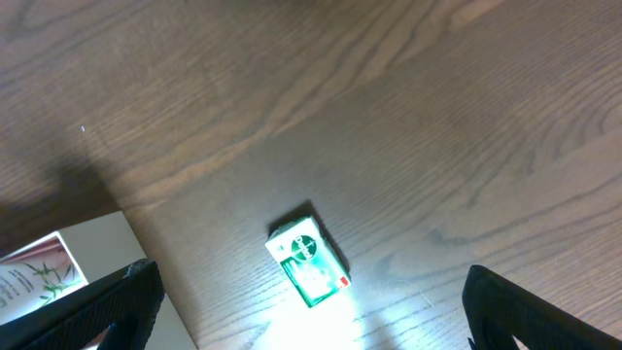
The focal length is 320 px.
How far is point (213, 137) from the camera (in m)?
0.348
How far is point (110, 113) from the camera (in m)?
0.348
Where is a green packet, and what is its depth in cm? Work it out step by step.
Position in the image: (301, 249)
Edges: (285, 225), (330, 295)
Span in the image = sqrt((330 - 285)^2 + (295 - 225)^2) = 83 px
Actual span ≈ 8.8 cm
Distance = focal length * actual span / span in the image = 320 * 8.8 / 83 = 33.9 cm
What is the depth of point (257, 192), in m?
0.352
